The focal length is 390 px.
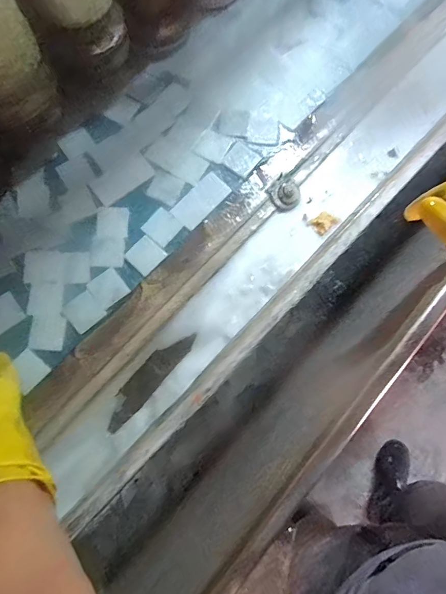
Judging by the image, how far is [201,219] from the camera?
582 mm

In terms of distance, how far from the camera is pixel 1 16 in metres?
0.39

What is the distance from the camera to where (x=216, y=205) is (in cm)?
58.5

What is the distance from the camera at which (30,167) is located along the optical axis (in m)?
0.57

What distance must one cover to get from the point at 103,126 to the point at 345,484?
108.6 centimetres

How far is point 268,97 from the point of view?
2.015 ft

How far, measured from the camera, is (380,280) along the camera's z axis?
0.86 meters

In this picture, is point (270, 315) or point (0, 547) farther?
point (270, 315)

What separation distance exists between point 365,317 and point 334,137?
0.41m

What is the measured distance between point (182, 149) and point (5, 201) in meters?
0.27

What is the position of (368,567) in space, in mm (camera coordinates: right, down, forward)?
(160, 297, 432)

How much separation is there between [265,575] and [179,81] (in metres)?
1.18

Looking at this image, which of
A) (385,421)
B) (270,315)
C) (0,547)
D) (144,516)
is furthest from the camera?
(385,421)

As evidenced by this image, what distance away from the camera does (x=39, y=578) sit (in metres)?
0.28

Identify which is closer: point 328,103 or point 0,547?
point 0,547

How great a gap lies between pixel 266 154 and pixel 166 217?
0.606 feet

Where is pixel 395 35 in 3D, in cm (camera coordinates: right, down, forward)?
(28.6, -43.5, 64.5)

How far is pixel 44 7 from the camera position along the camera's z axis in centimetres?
44.6

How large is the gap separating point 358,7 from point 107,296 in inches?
24.32

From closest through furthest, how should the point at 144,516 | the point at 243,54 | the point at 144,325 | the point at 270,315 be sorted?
the point at 270,315, the point at 144,325, the point at 243,54, the point at 144,516

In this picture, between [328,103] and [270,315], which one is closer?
[270,315]

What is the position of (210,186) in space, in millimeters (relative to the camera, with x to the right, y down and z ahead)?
(-19, -168, 590)

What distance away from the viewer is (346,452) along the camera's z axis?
3.725 feet
